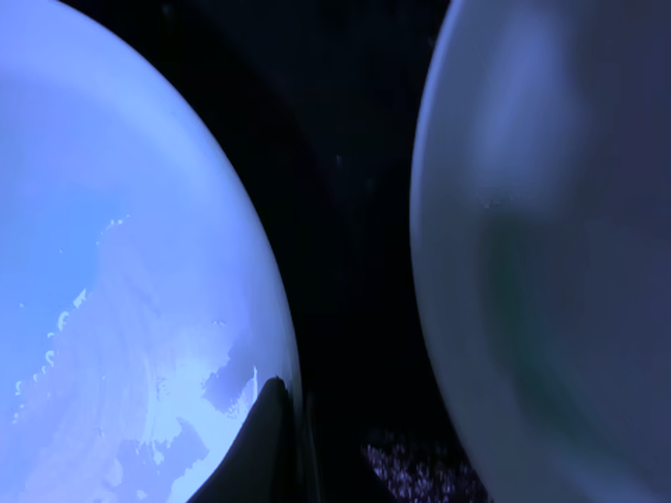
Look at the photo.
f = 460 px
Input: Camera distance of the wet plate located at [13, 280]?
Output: 11.3 centimetres
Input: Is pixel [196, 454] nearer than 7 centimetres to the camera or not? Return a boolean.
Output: false
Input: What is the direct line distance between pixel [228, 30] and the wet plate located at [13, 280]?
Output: 8.6 centimetres
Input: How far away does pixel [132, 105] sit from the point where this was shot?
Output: 10.4 centimetres
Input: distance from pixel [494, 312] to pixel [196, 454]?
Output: 7.7 centimetres
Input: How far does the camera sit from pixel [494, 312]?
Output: 9.7 centimetres
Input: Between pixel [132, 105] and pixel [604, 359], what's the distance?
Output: 11.7 centimetres
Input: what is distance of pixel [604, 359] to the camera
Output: 9.5 centimetres
